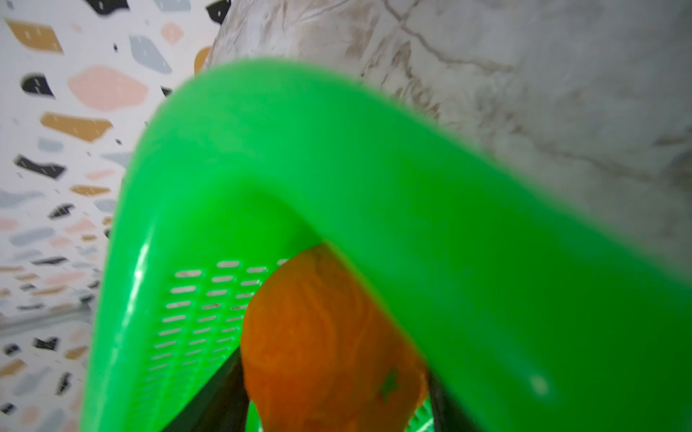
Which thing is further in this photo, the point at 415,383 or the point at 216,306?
the point at 216,306

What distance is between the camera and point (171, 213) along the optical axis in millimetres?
61

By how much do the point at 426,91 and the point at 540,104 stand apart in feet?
0.145

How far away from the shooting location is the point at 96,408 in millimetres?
102

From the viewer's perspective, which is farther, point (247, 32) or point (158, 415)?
point (247, 32)

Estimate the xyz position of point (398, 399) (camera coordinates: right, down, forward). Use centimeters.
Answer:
(1.7, 5.2, 7.3)

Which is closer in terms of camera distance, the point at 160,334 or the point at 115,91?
the point at 160,334

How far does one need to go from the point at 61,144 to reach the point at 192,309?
1.140ft

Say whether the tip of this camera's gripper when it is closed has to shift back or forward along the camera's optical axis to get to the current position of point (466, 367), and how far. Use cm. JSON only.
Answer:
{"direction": "back", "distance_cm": 2.0}

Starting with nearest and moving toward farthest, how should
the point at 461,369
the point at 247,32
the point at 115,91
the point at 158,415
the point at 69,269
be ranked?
1. the point at 461,369
2. the point at 158,415
3. the point at 247,32
4. the point at 115,91
5. the point at 69,269

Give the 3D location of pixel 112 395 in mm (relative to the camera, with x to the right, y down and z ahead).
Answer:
(-95, 70, 100)

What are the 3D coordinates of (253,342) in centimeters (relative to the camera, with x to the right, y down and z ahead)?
(-2.5, 3.5, 7.0)

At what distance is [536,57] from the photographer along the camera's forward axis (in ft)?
0.291

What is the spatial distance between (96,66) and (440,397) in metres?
0.360

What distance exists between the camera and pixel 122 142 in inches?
12.19

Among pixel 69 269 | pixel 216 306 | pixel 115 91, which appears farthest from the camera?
pixel 69 269

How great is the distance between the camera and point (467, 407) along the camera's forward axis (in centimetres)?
6.3

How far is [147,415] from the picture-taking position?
4.81 inches

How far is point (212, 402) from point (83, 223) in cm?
52.1

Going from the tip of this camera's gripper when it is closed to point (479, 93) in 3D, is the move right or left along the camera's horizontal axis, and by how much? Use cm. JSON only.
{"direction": "right", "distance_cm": 5.8}

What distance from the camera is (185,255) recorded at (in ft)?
0.240

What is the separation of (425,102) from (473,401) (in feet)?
0.354

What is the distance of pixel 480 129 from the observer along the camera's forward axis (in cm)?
10.0

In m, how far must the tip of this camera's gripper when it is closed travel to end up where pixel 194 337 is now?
0.063

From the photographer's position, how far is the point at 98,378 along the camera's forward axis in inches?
3.76

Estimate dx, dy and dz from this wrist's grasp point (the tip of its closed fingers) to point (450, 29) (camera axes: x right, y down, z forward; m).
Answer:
(0.049, -0.126, 0.012)

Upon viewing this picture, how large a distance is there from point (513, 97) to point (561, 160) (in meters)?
0.028
